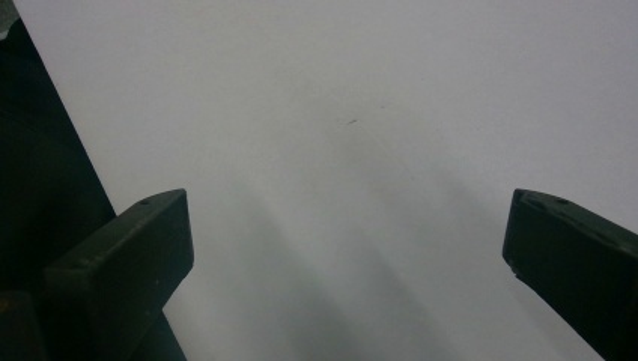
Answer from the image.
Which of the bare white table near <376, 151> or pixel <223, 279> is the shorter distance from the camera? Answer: pixel <223, 279>
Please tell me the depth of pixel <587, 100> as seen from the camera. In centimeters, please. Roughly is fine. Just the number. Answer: 18
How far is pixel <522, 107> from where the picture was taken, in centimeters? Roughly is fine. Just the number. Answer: 18
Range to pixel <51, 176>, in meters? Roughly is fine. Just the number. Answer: 0.17
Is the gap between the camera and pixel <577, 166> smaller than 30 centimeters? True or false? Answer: True.
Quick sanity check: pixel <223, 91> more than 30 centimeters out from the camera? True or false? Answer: False.
